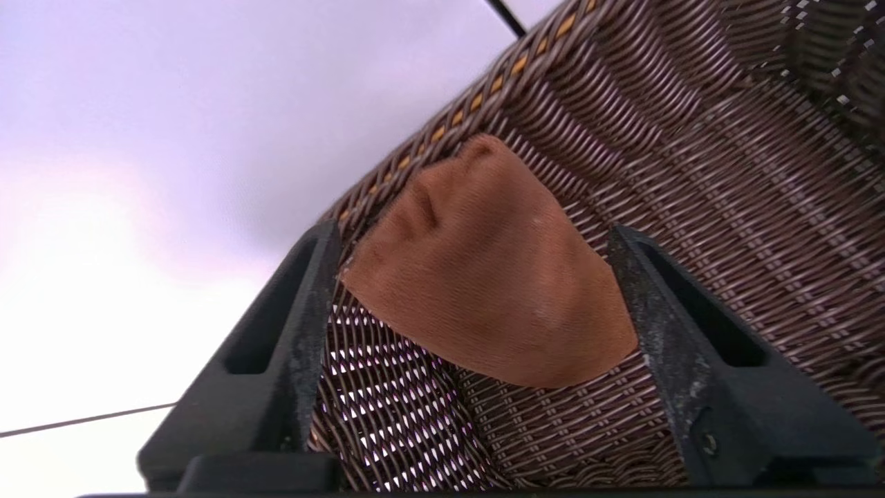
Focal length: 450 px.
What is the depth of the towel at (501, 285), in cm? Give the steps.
Real span ≈ 7.1 cm
Endpoints: (434, 353), (568, 218)
Apparent span = √((568 - 434)² + (353 - 218)²) = 190 px
Depth = focal length × real span / apparent span = 450 × 7.1 / 190 = 16.8 cm
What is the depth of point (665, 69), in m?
0.19
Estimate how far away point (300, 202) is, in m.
0.23
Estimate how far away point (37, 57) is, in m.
0.15
